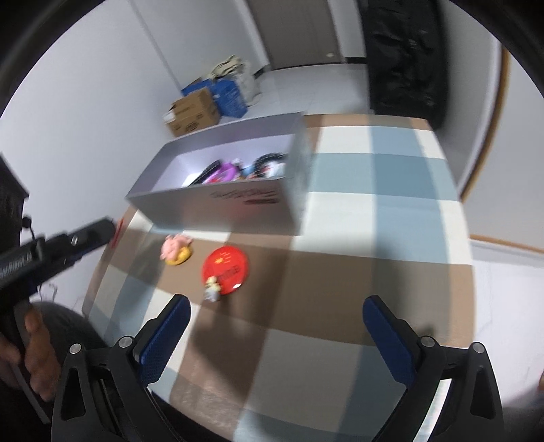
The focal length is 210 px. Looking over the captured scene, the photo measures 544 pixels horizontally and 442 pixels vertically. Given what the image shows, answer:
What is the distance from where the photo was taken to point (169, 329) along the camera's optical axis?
0.080 m

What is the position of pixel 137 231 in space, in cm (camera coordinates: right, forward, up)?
(-19.1, 23.9, 0.6)

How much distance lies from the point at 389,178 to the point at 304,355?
6.60 inches

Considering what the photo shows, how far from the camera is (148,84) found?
0.778m

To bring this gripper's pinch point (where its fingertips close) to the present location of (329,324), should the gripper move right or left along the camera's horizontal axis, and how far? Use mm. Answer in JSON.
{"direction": "right", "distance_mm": 32}

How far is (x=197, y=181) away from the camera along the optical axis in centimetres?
21.6

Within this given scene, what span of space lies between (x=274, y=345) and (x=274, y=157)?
0.172 meters

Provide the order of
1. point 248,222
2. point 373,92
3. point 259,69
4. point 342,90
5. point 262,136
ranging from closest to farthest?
point 248,222 → point 262,136 → point 373,92 → point 342,90 → point 259,69

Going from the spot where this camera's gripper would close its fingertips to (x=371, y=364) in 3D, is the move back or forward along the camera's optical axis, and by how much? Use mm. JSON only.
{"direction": "back", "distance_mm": 27}

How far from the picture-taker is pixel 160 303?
16.9cm

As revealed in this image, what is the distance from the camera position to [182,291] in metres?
0.170

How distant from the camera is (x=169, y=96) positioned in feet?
3.080

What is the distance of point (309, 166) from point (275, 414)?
0.679 feet

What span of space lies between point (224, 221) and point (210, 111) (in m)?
1.070

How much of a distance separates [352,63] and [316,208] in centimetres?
243.7

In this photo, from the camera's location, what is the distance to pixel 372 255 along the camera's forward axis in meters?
0.142

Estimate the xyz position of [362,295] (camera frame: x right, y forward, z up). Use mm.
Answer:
(56, 129, -40)

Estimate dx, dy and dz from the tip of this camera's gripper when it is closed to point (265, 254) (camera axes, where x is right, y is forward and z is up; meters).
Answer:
(-0.011, 0.039, 0.022)

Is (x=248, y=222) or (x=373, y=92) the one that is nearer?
(x=248, y=222)

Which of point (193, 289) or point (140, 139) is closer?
point (193, 289)

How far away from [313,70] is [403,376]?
2.311 meters

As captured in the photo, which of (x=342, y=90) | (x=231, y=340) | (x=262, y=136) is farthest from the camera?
(x=342, y=90)

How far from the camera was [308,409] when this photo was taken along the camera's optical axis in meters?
0.097

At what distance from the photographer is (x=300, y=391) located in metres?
0.105

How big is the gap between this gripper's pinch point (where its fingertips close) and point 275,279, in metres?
0.025

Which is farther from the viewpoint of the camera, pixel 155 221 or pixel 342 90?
pixel 342 90

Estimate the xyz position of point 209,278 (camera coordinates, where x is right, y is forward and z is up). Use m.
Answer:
(-0.053, 0.154, -0.033)
